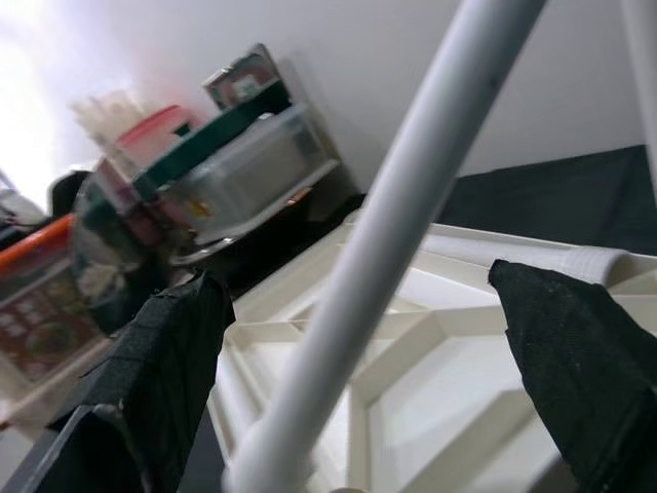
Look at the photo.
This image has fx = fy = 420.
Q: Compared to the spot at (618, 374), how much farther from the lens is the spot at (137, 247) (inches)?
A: Around 37.5 in
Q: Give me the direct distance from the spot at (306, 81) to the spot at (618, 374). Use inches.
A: Around 31.7 in
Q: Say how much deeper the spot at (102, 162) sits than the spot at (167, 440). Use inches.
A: Around 36.4 in
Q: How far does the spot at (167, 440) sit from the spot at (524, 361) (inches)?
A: Around 2.8 in
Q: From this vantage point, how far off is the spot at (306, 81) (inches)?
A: Around 31.2 in
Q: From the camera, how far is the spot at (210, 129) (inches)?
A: Around 30.1 in
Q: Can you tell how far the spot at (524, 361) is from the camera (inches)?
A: Around 3.5 in
